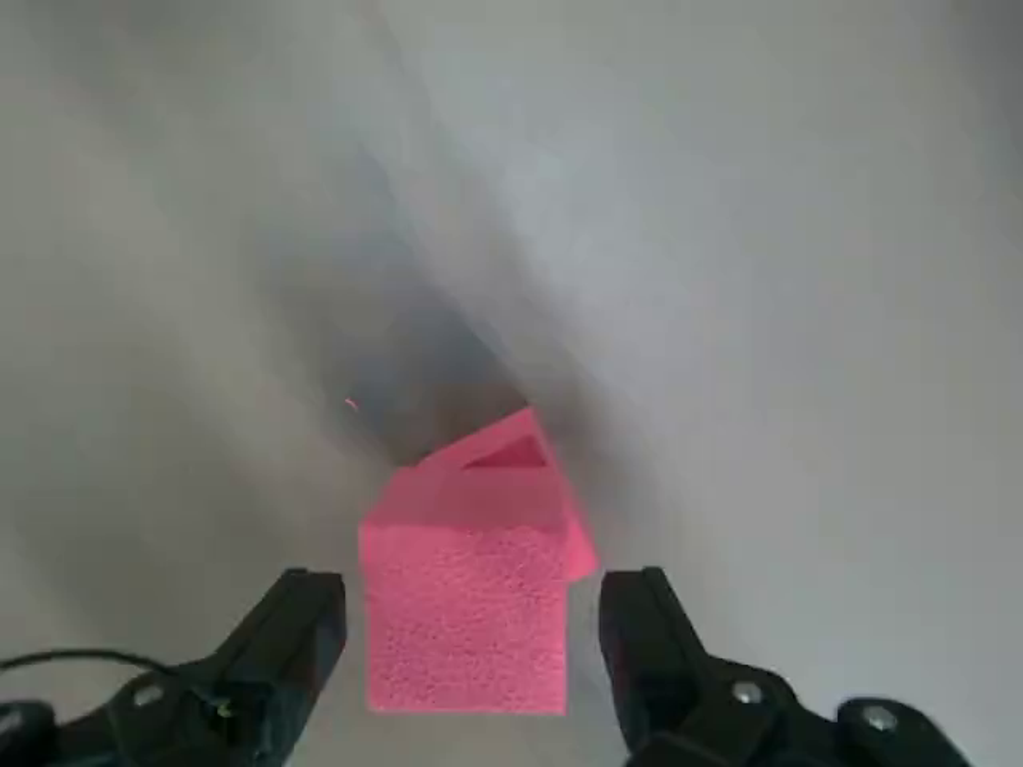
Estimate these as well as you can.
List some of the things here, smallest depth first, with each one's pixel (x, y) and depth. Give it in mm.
pink foam block: [464, 571]; 178 mm
pink foam block: [518, 440]; 267 mm

